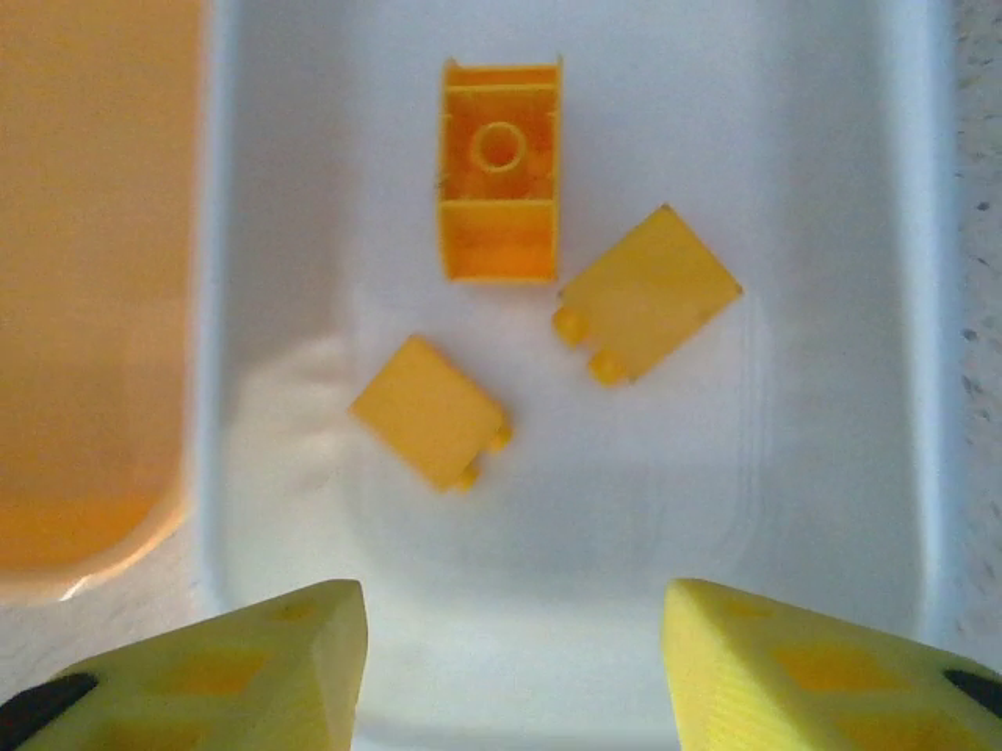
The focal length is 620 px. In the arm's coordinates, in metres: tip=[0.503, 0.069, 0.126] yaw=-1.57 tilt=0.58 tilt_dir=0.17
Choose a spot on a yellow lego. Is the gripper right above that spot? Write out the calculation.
Yellow lego: at (659, 285)
Going straight down, the gripper lands at: (545, 525)
Error right in the picture ~ 0.032 m
Error up in the picture ~ 0.067 m
Picture right, in the arm's axes = (cos(yaw), sin(yaw)) = (cos(-1.57), sin(-1.57)) = (0.001, -1.000)
Picture up, in the arm's axes = (-sin(yaw), cos(yaw)) = (1.000, 0.001)
Move = error right * picture right + error up * picture up = 0.032 * (0.001, -1.000) + 0.067 * (1.000, 0.001) = (0.067, -0.032) m
Target = tip + move = (0.503, 0.069) + (0.067, -0.032) = (0.570, 0.037) m
Length of the move = sqrt(0.067**2 + (-0.032)**2) = 0.074 m
Lined up (within 0.02 m)? 0.074 >= 0.02, so no
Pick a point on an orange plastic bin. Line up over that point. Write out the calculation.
Orange plastic bin: at (99, 74)
Going straight down, the gripper lands at: (545, 525)
Error right in the picture ~ -0.156 m
Error up in the picture ~ 0.157 m
Picture right, in the arm's axes = (cos(yaw), sin(yaw)) = (cos(-1.57), sin(-1.57)) = (0.001, -1.000)
Picture up, in the arm's axes = (-sin(yaw), cos(yaw)) = (1.000, 0.001)
Move = error right * picture right + error up * picture up = -0.156 * (0.001, -1.000) + 0.157 * (1.000, 0.001) = (0.157, 0.156) m
Target = tip + move = (0.503, 0.069) + (0.157, 0.156) = (0.660, 0.225) m
Length of the move = sqrt(0.157**2 + 0.156**2) = 0.221 m
Lined up already (within 0.02 m)? 0.221 >= 0.02, so no
